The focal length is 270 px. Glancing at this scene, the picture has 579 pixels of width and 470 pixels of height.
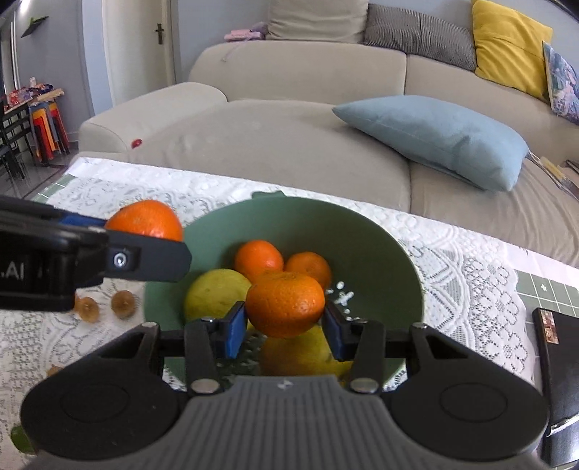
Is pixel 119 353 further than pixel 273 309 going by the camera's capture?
No

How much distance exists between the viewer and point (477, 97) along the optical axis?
75.0 cm

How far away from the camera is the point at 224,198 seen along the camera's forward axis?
0.410 m

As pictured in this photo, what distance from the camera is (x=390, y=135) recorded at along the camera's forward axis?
0.535 metres

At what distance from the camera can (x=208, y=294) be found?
194 millimetres

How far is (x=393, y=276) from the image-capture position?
0.208m

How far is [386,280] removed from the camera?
21.5cm

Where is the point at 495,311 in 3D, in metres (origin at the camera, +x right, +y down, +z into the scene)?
(0.248, 0.080, 0.243)

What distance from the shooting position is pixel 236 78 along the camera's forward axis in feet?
3.396

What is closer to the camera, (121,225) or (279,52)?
(121,225)

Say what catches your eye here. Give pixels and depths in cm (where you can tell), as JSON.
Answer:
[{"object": "lace-covered worktop", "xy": [470, 275]}, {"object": "green bowl", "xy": [365, 252], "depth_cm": 23.6}, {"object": "black box", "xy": [557, 361]}, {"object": "yellow-green fruit", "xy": [213, 292], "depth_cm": 19.5}]

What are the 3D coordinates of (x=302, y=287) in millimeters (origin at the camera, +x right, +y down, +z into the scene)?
(8, 21, 131)

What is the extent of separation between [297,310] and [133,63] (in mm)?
2881

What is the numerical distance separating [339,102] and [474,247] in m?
0.832

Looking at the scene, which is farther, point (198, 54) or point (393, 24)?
point (198, 54)

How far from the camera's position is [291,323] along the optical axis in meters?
0.127

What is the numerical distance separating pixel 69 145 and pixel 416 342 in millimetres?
3096

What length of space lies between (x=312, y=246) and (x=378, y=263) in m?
0.070
